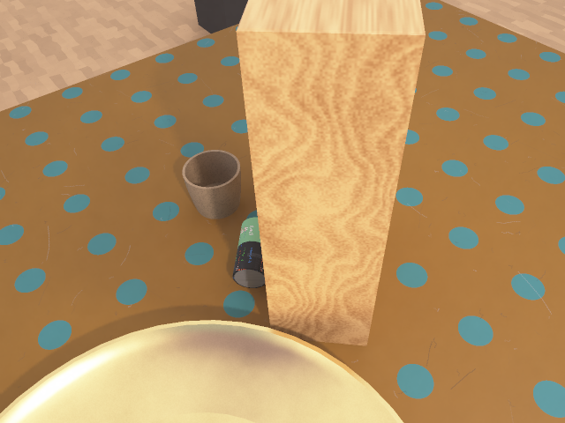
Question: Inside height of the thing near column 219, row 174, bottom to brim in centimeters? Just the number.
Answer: 3

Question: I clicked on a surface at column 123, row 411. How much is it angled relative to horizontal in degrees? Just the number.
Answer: 22

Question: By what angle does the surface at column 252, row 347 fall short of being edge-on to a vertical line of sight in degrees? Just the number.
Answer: 58

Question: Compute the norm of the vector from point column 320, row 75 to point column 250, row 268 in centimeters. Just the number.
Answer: 19

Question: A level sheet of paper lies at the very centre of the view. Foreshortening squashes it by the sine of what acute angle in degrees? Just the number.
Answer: 47

